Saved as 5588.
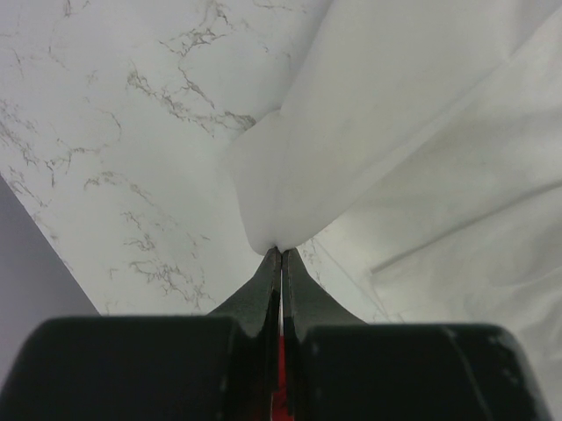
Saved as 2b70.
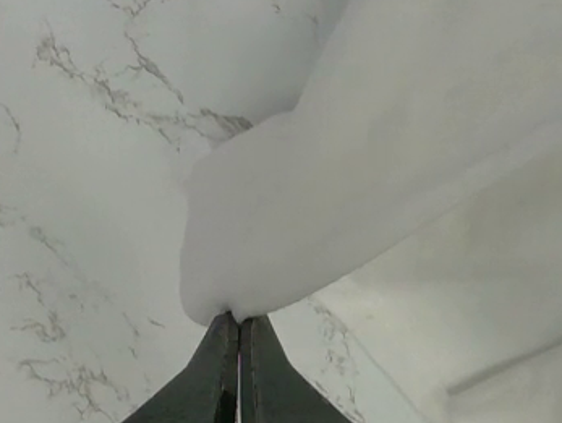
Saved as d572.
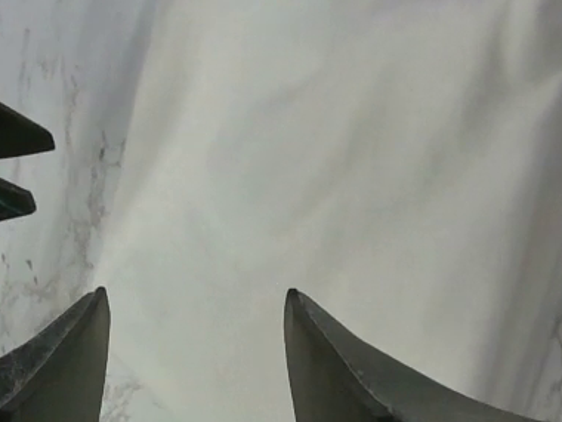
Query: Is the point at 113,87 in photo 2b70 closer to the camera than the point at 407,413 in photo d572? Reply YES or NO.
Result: NO
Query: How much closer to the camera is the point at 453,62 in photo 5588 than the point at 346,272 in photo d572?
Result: 0.059 m
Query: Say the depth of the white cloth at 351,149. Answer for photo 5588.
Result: 0.218 m
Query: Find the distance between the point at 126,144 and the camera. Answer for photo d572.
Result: 0.361 m
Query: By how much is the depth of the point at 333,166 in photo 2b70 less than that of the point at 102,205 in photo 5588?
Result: 0.074 m
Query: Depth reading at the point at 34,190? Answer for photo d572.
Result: 0.477 m
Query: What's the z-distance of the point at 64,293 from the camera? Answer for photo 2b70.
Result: 0.302 m
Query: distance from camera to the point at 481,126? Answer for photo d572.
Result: 0.215 m
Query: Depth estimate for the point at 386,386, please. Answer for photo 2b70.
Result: 0.257 m
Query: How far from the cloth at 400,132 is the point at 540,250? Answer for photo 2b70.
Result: 0.066 m
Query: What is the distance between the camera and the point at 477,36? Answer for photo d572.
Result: 0.221 m
